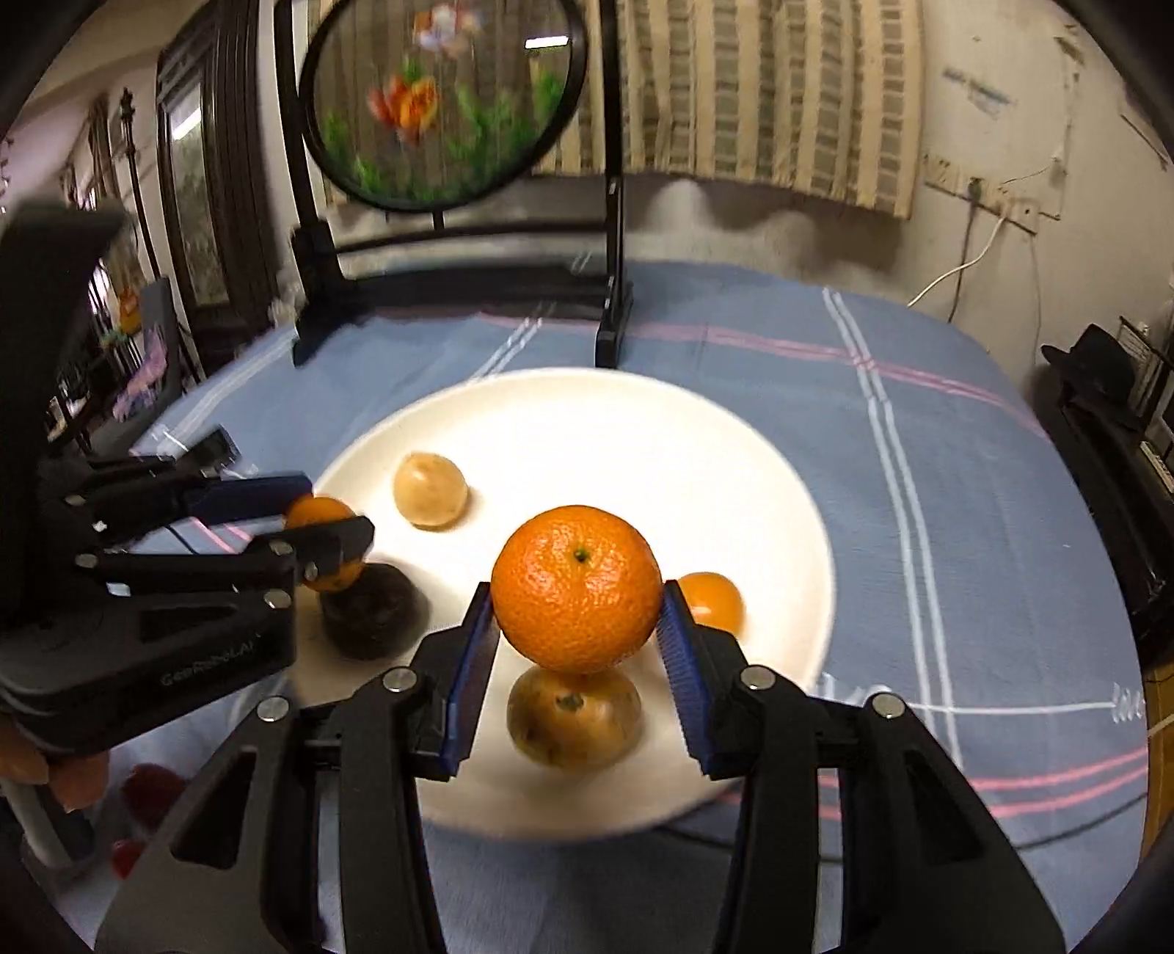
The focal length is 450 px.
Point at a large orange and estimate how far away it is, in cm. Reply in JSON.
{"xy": [577, 574], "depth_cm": 10.2}
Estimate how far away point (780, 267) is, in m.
0.861
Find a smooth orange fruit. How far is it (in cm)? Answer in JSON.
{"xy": [715, 601], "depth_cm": 15.8}
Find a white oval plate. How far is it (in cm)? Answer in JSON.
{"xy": [650, 452], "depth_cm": 25.4}
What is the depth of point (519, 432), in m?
0.272
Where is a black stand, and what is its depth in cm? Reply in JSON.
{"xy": [560, 289], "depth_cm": 38.8}
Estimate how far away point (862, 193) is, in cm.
59.9
